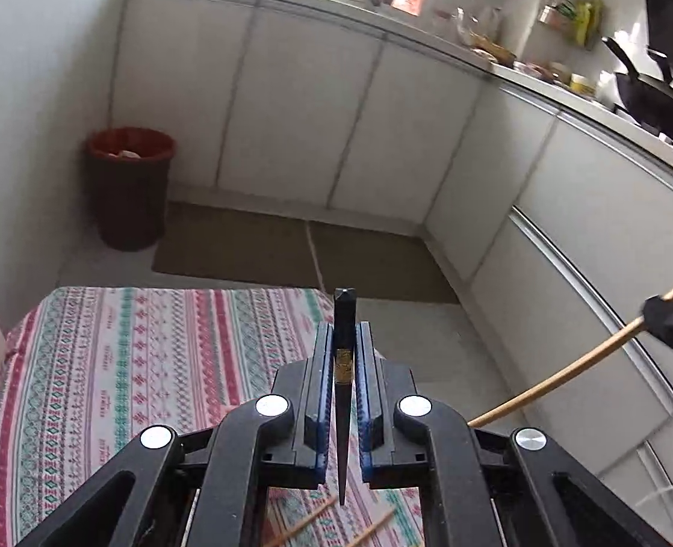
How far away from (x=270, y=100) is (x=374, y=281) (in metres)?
0.653

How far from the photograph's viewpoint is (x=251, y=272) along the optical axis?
1.051 metres

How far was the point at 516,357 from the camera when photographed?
0.907 metres

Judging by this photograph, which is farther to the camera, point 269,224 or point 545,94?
point 269,224

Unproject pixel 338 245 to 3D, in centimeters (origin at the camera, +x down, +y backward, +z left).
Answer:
(-9.6, -129.0, -0.5)

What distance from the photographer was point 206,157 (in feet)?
3.571

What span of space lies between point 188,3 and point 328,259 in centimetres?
90.9

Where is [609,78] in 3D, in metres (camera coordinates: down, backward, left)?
(-0.744, -1.014, -1.079)

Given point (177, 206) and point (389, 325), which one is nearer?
point (389, 325)

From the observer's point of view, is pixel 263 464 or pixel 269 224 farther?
pixel 269 224

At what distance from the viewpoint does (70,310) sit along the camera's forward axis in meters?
0.449

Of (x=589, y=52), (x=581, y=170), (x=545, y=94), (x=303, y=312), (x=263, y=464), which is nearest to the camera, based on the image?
(x=263, y=464)

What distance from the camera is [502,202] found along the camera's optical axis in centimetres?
100.4

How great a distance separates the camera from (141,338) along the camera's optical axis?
1.519 ft

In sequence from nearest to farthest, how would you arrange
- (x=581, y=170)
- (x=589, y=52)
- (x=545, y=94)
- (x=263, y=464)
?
(x=263, y=464), (x=581, y=170), (x=545, y=94), (x=589, y=52)

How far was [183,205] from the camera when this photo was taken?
3.898 feet

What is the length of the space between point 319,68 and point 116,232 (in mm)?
756

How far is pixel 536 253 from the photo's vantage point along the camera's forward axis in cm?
87.3

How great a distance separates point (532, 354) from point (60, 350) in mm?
997

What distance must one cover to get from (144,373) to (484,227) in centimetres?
100.5

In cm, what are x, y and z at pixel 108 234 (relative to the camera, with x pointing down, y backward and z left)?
(-9.9, -91.4, 65.2)

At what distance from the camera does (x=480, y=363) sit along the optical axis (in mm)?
1017

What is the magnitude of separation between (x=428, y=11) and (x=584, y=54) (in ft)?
2.402
